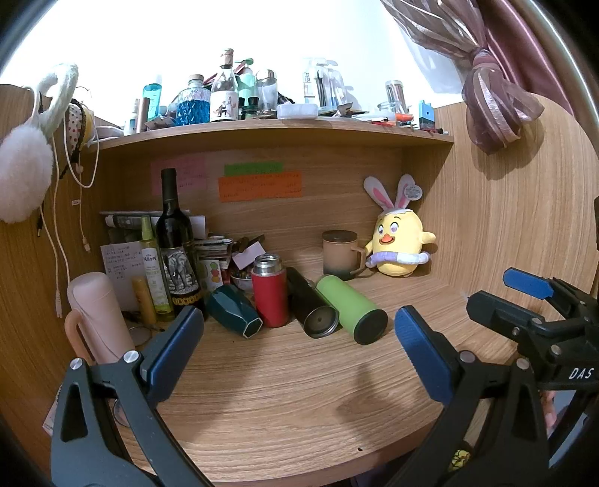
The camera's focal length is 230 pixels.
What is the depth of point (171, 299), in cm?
38.1
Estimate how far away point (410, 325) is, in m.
0.091
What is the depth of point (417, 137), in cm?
40.0
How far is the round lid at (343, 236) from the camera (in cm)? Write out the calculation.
Real size ~ 8.9 cm
Edge pixels: (322, 236), (357, 236)
Size in the image = 357 - 322 = 35 px
Depth = focal length * real size / size in the image = 230 * 8.9 / 35 = 58.5 cm
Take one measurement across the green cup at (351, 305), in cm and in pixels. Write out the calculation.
Real size ~ 6.2 cm
Edge pixels: (339, 322), (361, 293)
Size in the image = sqrt((361 - 339)**2 + (322 - 293)**2) = 36 px
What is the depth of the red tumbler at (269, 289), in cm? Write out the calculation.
Real size ~ 5.6 cm
Edge pixels: (253, 291), (286, 289)
Size in the image = sqrt((286 - 253)**2 + (291 - 289)**2) = 33 px
Depth = focal length * real size / size in the image = 230 * 5.6 / 33 = 39.0 cm
